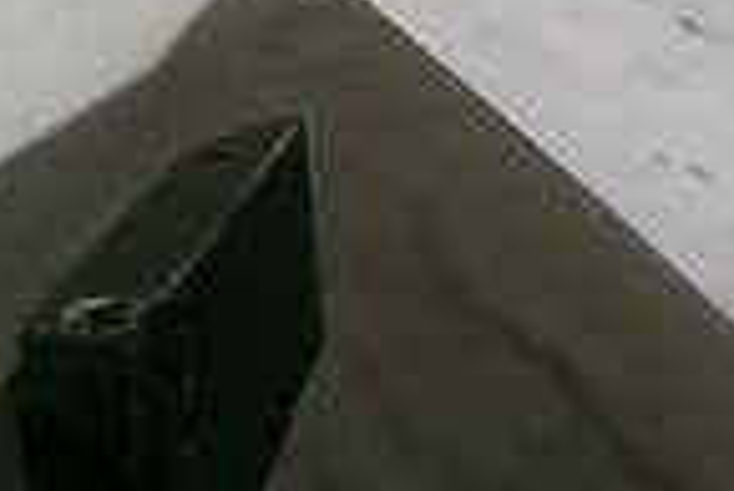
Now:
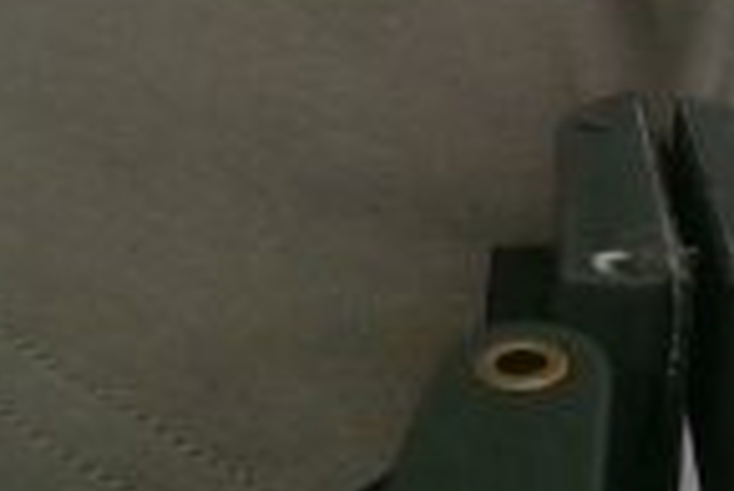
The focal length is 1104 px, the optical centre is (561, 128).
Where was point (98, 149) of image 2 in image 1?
out of view
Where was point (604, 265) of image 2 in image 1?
on the gripper
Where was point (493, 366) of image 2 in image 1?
on the gripper
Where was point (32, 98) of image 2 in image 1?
out of view
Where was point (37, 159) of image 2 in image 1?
out of view
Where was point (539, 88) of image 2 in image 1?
out of view
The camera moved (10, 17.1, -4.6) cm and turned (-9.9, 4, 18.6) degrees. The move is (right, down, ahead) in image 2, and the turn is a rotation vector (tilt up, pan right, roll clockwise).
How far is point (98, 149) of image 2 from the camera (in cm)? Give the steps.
Match in image 1: out of view, so can't triangulate
Depth by eye: about 12.1 cm
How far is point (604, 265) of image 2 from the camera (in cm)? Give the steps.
Match in image 1: it moves with the camera, so can't triangulate
Depth by eye: about 7.6 cm
